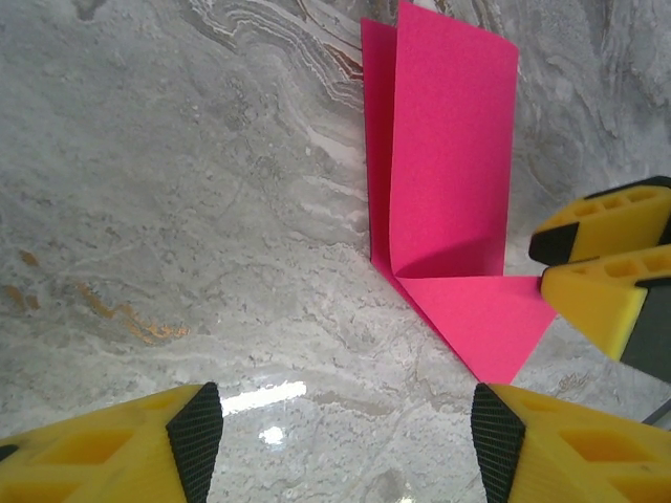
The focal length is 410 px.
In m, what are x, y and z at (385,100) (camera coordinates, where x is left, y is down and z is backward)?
(-0.018, -0.062, -0.167)

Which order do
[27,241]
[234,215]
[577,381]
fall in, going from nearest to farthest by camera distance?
[27,241], [234,215], [577,381]

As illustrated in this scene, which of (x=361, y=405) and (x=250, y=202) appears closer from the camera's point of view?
(x=250, y=202)

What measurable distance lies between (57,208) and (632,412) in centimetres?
49.2

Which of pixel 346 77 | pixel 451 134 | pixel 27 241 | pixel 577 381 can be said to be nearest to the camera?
pixel 27 241

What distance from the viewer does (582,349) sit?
31.0 centimetres

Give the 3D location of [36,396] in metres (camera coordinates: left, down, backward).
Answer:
(0.078, 0.037, -0.104)

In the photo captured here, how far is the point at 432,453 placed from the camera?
0.677 ft

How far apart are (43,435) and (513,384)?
9.66 inches

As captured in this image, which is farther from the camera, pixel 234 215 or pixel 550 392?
pixel 550 392

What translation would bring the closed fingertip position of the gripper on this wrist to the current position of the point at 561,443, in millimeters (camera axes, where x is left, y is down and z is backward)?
(-33, -5, 29)

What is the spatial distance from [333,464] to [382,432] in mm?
27

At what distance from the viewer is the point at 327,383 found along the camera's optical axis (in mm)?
161

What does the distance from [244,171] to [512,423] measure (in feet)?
0.34

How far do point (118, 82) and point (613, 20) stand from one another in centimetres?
34.5

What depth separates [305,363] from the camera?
15.4 centimetres

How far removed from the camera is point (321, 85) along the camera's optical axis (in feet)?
0.49

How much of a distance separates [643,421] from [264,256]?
47.1cm

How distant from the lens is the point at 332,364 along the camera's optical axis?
162 mm

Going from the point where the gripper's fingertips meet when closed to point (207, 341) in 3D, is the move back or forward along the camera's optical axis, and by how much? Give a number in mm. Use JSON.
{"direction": "forward", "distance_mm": 37}

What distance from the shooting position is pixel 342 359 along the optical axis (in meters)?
0.17

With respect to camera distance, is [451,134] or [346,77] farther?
[451,134]

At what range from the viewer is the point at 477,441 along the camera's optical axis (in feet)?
0.30

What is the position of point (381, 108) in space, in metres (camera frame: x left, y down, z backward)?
(-0.016, -0.058, -0.166)

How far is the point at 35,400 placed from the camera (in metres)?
0.10

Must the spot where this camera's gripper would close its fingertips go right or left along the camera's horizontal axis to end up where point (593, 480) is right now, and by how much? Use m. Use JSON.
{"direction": "right", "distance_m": 0.033}

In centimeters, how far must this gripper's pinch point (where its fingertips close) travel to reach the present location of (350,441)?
9.0
